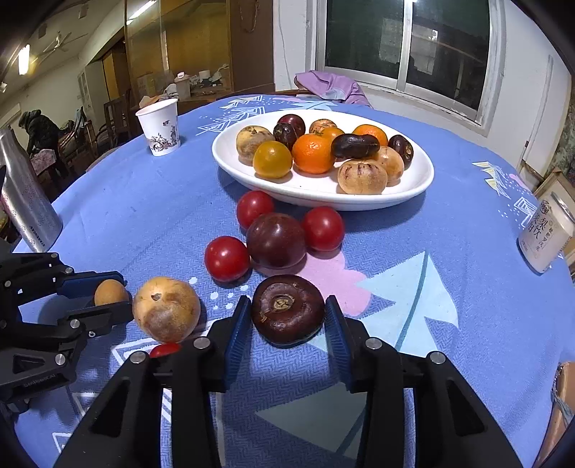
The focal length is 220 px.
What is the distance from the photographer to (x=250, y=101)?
1.604 feet

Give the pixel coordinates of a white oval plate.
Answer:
(359, 200)

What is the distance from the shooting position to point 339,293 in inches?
5.58

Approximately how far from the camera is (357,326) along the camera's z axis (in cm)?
9.3

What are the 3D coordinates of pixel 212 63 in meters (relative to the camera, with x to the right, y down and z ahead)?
(-0.549, -1.300, 1.109)

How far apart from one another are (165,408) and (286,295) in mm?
103

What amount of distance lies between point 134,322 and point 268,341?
97 millimetres

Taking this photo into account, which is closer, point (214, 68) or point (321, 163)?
point (321, 163)

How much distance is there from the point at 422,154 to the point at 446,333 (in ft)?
0.69

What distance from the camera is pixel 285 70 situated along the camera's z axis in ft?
3.64

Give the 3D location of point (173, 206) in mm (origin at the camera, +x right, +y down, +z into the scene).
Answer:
(-119, -40, 203)

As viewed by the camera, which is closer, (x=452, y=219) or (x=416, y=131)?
(x=452, y=219)

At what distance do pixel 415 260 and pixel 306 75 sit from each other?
3.753 feet

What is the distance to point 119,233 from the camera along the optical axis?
18.0 cm

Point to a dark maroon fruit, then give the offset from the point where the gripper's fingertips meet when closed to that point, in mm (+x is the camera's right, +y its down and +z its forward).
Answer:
[287, 308], offset (-2, -2, -13)

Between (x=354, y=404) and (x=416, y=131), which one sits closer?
(x=354, y=404)

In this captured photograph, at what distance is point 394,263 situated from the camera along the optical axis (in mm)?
156

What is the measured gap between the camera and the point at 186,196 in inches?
8.44

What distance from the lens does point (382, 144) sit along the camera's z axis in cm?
21.6
